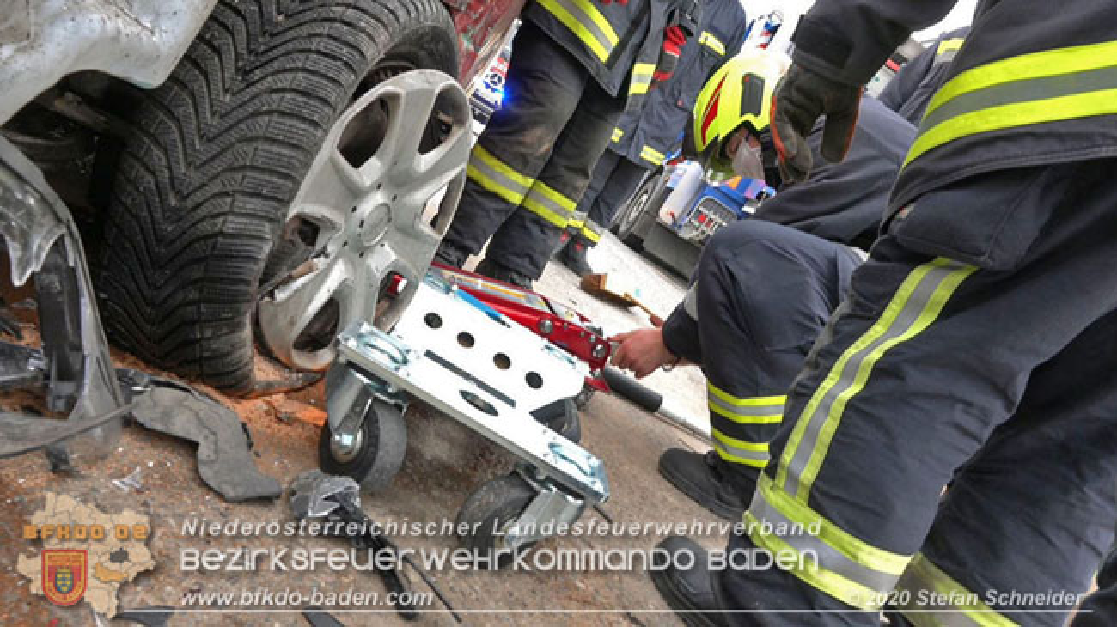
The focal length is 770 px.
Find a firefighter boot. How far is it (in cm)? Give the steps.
Location: (708, 481)
Edge pixels: (660, 456), (750, 500)
Span in the image = √((750 − 660)² + (500 − 456)²) = 100 px
Actual span ≈ 21.0 cm
Distance from the camera = focal length × actual span ÷ span in the image = 770 × 21.0 ÷ 100 = 161.7 cm
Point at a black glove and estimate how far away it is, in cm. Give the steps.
Location: (803, 115)
Edge pixels: (793, 179), (824, 76)
Span in the image = √((824 − 793)² + (179 − 76)²) = 108 px
Actual span ≈ 15.9 cm
Distance from the camera = focal length × actual span ÷ span in the image = 770 × 15.9 ÷ 108 = 113.4 cm
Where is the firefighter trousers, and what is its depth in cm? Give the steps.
Location: (762, 327)
Edge pixels: (744, 495), (782, 227)
Span in the image = √((782 − 744)² + (495 − 227)²) = 271 px
Actual span ≈ 50.0 cm
Distance from the camera = focal length × actual span ÷ span in the image = 770 × 50.0 ÷ 271 = 142.1 cm
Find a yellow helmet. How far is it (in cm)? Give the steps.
Location: (736, 102)
Edge pixels: (698, 157), (772, 52)
Span in the image = √((772 − 698)² + (157 − 52)²) = 128 px
Actual span ≈ 28.5 cm
Distance from the camera = focal length × actual span ÷ span in the image = 770 × 28.5 ÷ 128 = 171.4 cm
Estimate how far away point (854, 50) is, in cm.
101.9
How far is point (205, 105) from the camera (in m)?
0.84
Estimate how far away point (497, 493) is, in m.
0.98
